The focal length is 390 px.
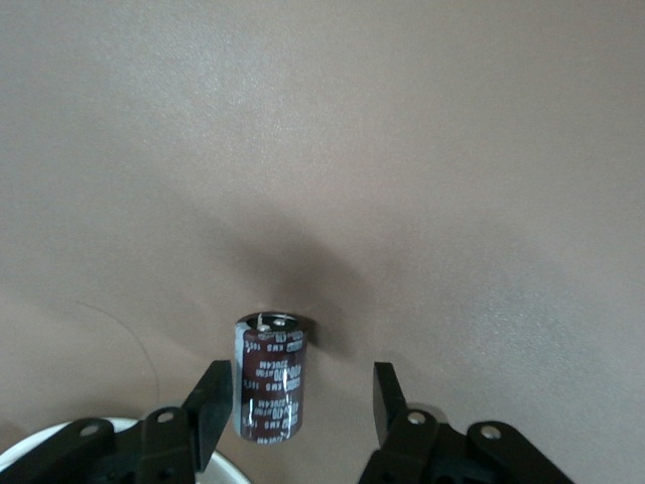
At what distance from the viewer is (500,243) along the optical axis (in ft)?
0.562

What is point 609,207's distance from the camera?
0.553 ft

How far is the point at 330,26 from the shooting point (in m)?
0.159

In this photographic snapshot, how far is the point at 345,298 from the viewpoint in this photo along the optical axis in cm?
17.6

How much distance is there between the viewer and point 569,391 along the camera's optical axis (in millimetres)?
182

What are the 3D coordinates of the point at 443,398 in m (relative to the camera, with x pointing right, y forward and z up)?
(0.056, 0.183, -0.072)

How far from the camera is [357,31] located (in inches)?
6.25

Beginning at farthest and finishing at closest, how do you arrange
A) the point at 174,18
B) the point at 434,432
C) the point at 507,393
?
the point at 507,393 → the point at 174,18 → the point at 434,432

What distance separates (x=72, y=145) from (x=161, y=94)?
45 mm

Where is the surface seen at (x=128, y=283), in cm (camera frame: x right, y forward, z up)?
(-8.9, 17.6, -1.7)

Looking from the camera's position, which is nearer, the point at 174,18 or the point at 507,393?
the point at 174,18

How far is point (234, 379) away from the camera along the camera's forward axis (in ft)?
0.582

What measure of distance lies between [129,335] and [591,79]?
0.230 metres

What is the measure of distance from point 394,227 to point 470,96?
0.063 meters

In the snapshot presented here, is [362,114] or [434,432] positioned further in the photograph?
[362,114]

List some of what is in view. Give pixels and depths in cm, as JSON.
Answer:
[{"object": "upright dark brown electrolytic capacitor", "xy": [268, 378], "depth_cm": 15.0}]

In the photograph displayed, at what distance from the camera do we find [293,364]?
15.3 cm
